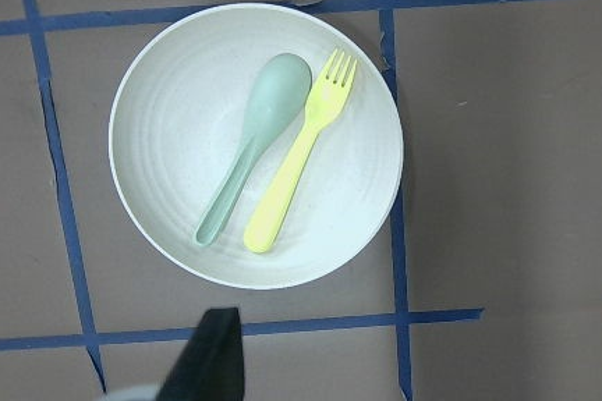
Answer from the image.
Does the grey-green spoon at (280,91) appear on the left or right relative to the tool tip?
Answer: Left
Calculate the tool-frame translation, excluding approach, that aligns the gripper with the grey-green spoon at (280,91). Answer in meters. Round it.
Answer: Left 0.09 m; up 0.03 m
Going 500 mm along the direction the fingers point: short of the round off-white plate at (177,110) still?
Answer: Nope
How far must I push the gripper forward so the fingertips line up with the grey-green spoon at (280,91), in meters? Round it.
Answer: Roughly 0.30 m
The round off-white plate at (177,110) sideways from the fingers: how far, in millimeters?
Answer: Left 167 mm
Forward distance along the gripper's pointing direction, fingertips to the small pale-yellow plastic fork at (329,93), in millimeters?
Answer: Roughly 303 mm
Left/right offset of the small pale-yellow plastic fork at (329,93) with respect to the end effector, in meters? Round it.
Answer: Left 0.06 m
